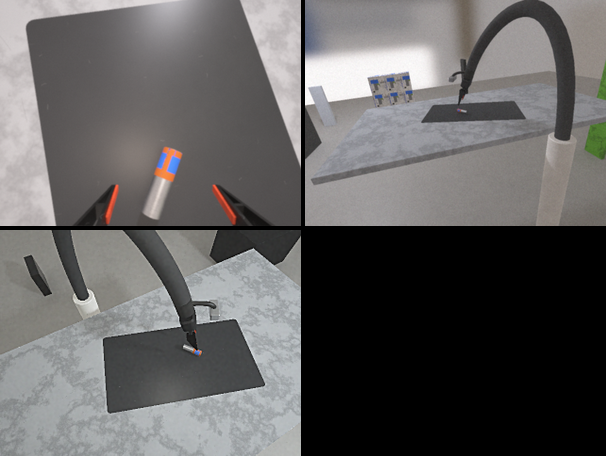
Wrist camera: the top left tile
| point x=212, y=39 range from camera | 24.1cm |
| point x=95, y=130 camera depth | 19.3cm |
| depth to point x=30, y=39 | 21.0cm |
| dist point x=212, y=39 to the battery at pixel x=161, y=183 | 19.8cm |
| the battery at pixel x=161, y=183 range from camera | 16.9cm |
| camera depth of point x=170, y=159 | 17.5cm |
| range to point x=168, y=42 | 23.1cm |
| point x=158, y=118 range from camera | 20.6cm |
